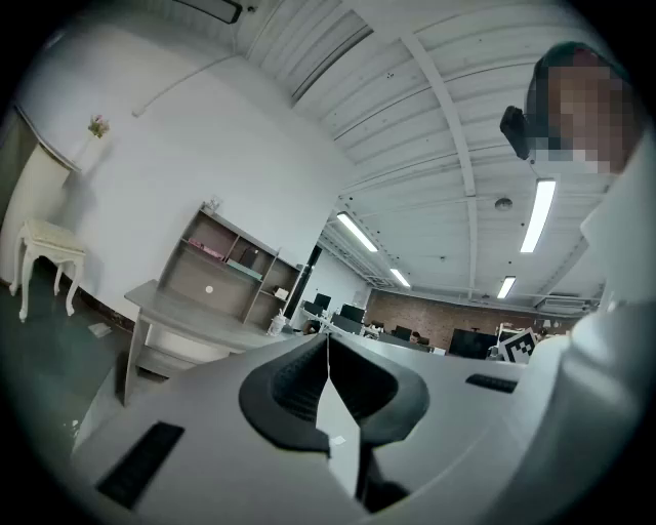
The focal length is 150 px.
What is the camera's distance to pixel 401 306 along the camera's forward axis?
16.802 ft

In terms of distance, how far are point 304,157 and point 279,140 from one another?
0.296 meters

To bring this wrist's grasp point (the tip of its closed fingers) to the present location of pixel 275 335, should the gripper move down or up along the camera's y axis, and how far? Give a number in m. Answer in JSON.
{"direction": "down", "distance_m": 0.500}

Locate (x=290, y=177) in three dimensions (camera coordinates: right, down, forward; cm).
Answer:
(-32.4, -75.4, 129.7)

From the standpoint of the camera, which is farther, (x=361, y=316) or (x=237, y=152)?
(x=361, y=316)

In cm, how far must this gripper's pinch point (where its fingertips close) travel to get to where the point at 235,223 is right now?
118.7

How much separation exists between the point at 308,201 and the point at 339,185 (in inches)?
20.71

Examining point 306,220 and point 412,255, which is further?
point 412,255

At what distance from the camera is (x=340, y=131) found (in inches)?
60.22

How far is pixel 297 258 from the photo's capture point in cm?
139.1

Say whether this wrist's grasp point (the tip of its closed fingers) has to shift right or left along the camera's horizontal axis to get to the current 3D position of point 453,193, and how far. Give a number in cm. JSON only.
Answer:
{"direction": "right", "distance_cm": 165.9}

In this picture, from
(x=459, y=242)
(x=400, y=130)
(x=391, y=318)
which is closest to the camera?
(x=400, y=130)

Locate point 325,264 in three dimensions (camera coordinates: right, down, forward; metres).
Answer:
(-0.028, 0.110, 5.005)

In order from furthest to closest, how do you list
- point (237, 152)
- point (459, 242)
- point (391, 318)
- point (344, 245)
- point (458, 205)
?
1. point (391, 318)
2. point (344, 245)
3. point (459, 242)
4. point (458, 205)
5. point (237, 152)

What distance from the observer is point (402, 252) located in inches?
137.51

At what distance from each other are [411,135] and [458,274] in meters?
3.455

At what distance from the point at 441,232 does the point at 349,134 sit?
7.040 feet

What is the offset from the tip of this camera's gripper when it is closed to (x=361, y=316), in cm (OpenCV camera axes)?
(67.4, 103.4, 277.8)

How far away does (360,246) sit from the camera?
156.62 inches

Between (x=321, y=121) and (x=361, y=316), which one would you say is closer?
(x=321, y=121)

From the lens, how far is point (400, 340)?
2177mm

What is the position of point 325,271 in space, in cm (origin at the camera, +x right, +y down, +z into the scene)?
(-2.8, 34.4, 500.7)

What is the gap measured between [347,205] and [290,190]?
1.711 meters

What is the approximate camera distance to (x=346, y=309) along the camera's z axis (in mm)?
3216

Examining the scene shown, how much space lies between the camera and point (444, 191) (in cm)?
165.7

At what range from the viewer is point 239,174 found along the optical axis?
39.86 inches

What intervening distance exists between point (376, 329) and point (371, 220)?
2683mm
